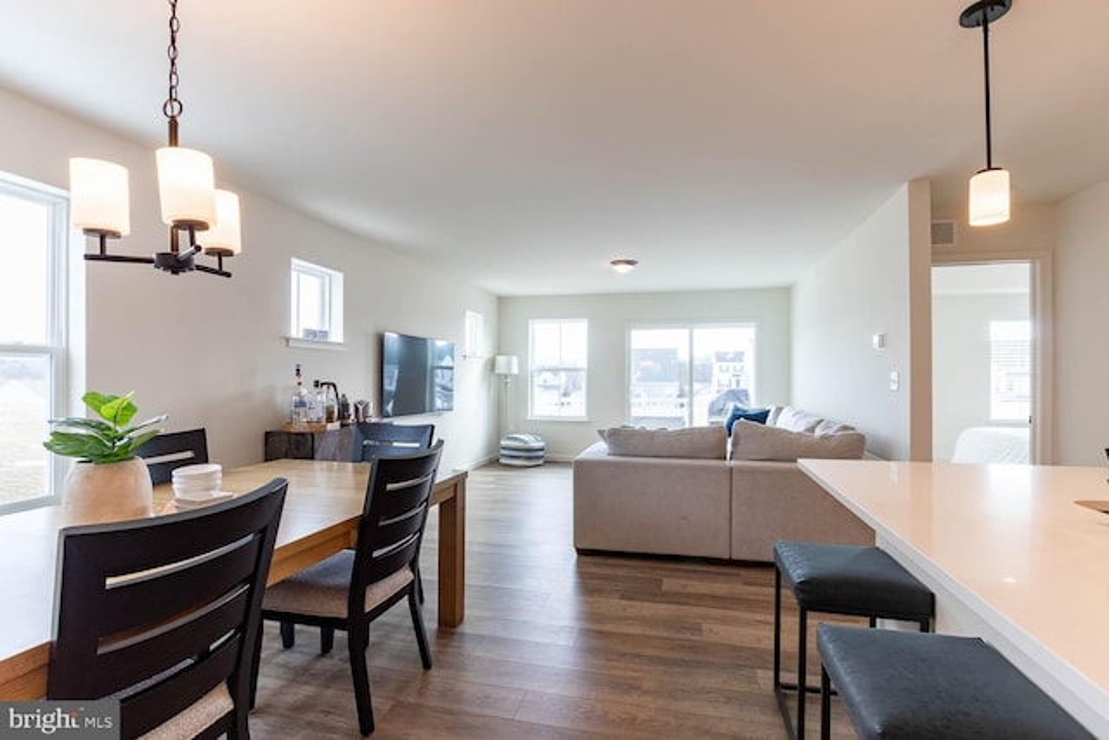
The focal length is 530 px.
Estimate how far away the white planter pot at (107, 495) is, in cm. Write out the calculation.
Opposite edges: (64, 490), (153, 490)
Physical size ≈ 24.9 cm
Size in pixels = 153 - 64 = 89 px
Distance = focal length * physical size / size in pixels = 530 * 24.9 / 89 = 148.3 cm
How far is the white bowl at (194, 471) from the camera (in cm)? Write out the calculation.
Opposite edges: (172, 472), (222, 469)
Physical size ≈ 17.0 cm
Size in pixels = sqrt((222 - 172)^2 + (472 - 469)^2) = 50 px
Distance = focal length * physical size / size in pixels = 530 * 17.0 / 50 = 180.2 cm
